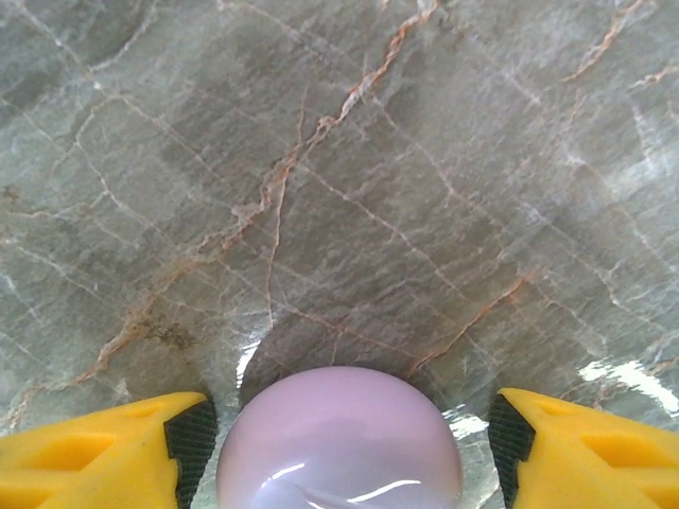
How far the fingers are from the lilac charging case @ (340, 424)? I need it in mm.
Around 21 millimetres

